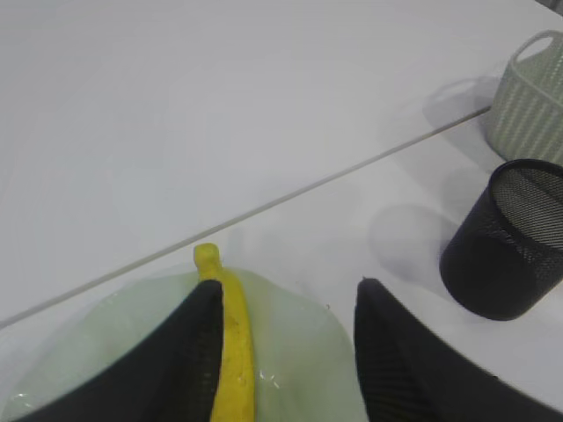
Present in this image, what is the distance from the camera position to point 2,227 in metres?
0.38

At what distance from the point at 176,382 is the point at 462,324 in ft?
1.06

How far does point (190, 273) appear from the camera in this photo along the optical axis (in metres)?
0.29

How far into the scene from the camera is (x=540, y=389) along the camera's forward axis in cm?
31.9

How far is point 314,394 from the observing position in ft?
0.94

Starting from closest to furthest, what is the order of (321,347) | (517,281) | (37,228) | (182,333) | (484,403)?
(484,403) < (182,333) < (321,347) < (517,281) < (37,228)

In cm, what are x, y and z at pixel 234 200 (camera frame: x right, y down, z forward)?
(-4.6, 0.4, 41.3)

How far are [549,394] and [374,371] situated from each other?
0.968 ft

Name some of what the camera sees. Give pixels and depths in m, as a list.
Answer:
- plate (299, 360): 0.295 m
- banana (233, 352): 0.278 m

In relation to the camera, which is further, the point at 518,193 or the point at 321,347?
the point at 518,193

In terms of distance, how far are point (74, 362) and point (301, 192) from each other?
0.24 meters

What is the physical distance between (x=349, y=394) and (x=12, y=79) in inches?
19.31

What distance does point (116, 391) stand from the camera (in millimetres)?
69

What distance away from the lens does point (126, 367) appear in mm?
77

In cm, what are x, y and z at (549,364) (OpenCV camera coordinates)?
(20.3, 12.8, 33.1)

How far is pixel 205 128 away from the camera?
471 millimetres

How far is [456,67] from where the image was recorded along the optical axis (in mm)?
578

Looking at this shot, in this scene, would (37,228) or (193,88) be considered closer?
(37,228)
